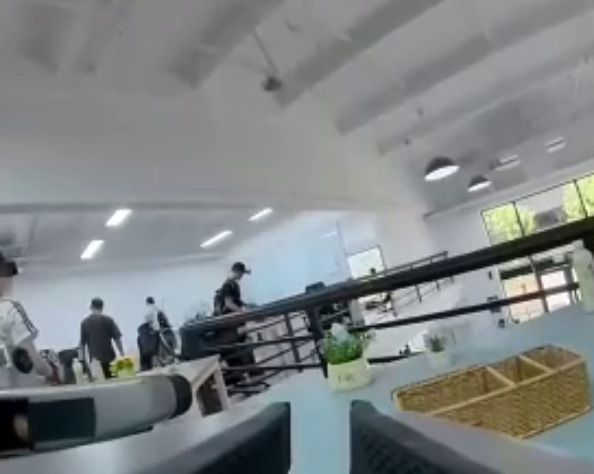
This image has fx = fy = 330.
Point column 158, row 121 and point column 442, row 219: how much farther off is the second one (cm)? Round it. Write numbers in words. Three hundred one centimetres
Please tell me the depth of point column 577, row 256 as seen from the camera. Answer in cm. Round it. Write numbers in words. Seventy-seven centimetres
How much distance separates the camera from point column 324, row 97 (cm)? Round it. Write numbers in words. Four hundred sixty-six centimetres
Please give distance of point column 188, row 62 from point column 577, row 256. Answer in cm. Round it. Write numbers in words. Three hundred seventy-four centimetres
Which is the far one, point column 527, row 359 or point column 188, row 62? Point column 188, row 62
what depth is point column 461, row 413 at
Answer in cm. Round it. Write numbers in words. Forty centimetres
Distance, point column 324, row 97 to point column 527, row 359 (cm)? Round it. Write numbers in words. Four hundred seventy-eight centimetres
